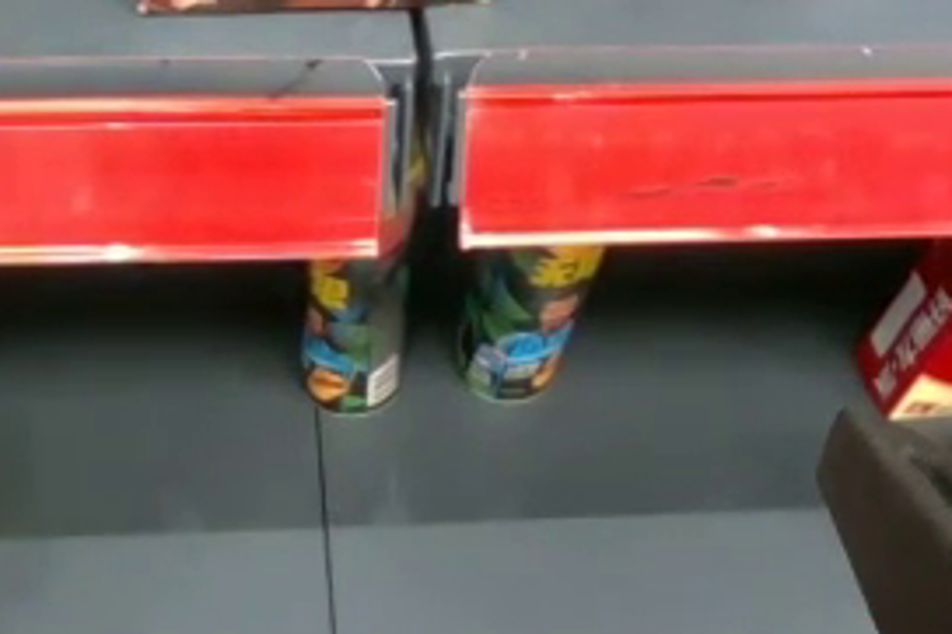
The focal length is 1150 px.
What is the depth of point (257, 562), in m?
0.624
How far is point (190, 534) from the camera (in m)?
0.632
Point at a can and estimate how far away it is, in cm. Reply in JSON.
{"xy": [533, 281], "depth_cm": 60.3}
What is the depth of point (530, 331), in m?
0.634
